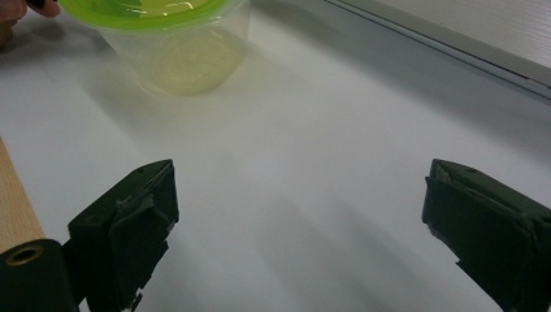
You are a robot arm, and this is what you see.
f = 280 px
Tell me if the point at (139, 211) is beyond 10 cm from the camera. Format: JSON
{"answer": false}
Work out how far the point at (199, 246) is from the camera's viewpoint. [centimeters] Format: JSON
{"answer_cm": 13.4}
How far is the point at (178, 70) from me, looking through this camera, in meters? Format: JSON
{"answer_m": 0.198}
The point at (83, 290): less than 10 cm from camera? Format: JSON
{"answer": true}
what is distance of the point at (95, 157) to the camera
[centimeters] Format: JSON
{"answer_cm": 16.6}
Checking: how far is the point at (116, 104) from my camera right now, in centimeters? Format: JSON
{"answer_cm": 18.7}
